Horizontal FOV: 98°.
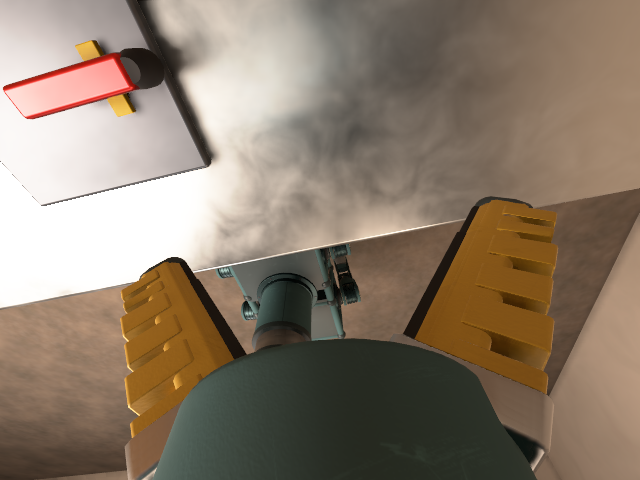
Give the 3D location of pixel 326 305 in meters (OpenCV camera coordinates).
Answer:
(0.022, 0.225, 0.957)

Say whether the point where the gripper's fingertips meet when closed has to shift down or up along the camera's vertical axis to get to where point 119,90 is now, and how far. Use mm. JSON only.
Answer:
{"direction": "up", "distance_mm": 116}

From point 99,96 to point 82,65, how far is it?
0.02 meters

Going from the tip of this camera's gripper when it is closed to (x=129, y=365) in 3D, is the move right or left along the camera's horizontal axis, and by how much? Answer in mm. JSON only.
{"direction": "left", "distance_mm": 52}

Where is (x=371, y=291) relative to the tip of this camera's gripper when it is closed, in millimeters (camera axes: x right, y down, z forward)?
(295, 290, 1495)

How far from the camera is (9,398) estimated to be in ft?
7.44

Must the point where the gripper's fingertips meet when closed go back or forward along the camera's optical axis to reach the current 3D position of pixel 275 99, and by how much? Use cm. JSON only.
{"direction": "forward", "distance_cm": 14.0}

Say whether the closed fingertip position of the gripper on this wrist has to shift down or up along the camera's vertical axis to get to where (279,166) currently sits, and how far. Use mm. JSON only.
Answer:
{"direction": "up", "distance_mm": 85}

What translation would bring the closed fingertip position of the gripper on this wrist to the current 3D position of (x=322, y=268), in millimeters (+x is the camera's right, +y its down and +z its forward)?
(5, 80, 736)

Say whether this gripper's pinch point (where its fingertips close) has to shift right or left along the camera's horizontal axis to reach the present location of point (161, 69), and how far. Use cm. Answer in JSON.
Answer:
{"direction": "left", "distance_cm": 12.5}

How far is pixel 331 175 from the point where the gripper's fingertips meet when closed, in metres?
0.20

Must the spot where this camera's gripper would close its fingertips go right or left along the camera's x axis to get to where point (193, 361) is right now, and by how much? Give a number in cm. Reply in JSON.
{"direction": "left", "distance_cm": 3.4}

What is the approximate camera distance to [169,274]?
103 mm

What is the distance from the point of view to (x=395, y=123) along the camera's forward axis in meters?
0.27

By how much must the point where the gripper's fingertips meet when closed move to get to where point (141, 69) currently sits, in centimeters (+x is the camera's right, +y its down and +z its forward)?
(-12.9, -12.8, 7.8)

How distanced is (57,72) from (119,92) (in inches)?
1.55

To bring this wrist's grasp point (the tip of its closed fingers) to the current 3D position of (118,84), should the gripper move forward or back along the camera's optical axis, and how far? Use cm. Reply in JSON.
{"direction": "forward", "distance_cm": 8.1}

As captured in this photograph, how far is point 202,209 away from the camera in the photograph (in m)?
0.32

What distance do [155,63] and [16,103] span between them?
0.346 feet

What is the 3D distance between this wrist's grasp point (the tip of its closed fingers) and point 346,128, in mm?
195
